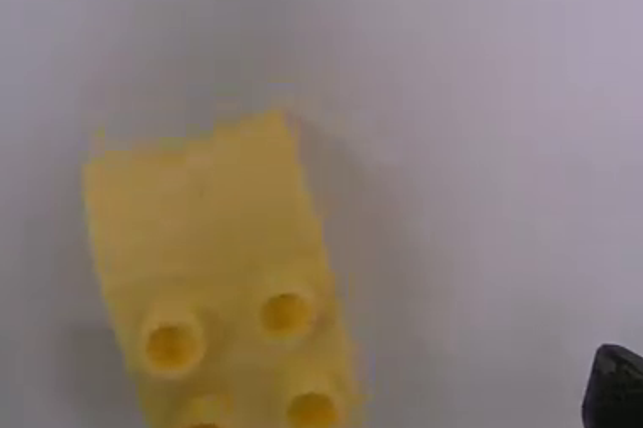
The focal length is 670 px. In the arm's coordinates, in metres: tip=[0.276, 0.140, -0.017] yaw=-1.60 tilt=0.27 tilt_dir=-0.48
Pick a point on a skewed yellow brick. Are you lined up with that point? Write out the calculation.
Skewed yellow brick: at (220, 257)
Spot straight below the gripper: (274, 388)
Gap right in the image ≈ -0.007 m
Gap up in the image ≈ 0.022 m
Image right, in the arm's axes = (cos(yaw), sin(yaw)) = (cos(-1.60), sin(-1.60)) = (-0.029, -1.000)
Image up, in the arm's axes = (-sin(yaw), cos(yaw)) = (1.000, -0.029)
Move = gap right × image right + gap up × image up = -0.007 × (-0.029, -1.000) + 0.022 × (1.000, -0.029) = (0.022, 0.006) m
Goal = tip + move = (0.276, 0.140) + (0.022, 0.006) = (0.298, 0.146) m
Distance to move = √(0.022² + 0.006²) = 0.023 m
Lined up (within 0.02 m)? 0.023 ≥ 0.02, so no
